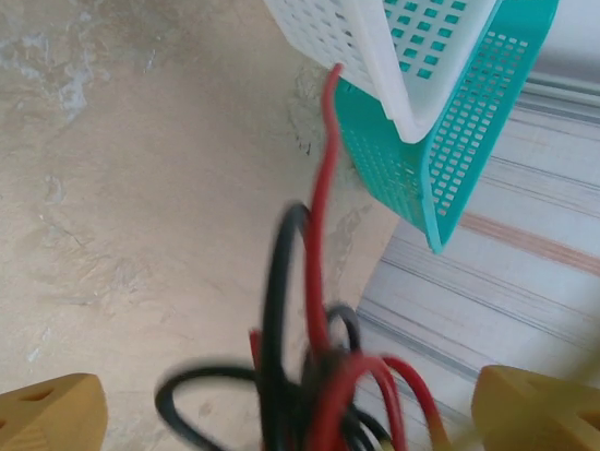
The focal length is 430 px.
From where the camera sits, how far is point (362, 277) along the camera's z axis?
0.647 m

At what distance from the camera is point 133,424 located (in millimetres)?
305

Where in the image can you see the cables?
[307,408]

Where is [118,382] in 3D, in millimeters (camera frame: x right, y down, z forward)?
(-120, 104, 274)

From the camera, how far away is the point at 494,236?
2.325 feet

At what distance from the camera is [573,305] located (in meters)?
0.646

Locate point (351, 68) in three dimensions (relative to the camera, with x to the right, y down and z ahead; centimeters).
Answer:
(2.9, -8.9, 24.3)

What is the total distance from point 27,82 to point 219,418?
36.0 cm

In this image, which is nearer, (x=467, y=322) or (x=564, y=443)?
(x=564, y=443)

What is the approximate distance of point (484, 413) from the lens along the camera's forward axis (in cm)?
9.1

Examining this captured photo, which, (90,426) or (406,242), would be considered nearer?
(90,426)

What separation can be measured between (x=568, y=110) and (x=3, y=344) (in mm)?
819

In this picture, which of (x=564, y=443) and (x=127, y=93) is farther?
(x=127, y=93)

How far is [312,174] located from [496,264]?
1.462 feet

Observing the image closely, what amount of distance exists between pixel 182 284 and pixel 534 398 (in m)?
0.250

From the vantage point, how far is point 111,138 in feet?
0.673

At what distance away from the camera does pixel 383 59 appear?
182 millimetres

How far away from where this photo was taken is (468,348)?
0.679m
